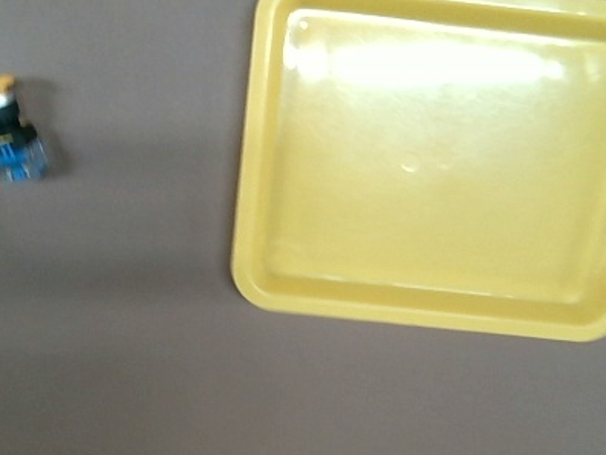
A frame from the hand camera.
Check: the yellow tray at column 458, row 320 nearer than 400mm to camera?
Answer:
no
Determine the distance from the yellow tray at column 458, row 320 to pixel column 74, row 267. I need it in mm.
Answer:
about 332mm
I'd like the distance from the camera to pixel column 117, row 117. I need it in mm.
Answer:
about 478mm
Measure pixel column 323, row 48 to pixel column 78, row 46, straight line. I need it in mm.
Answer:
about 193mm
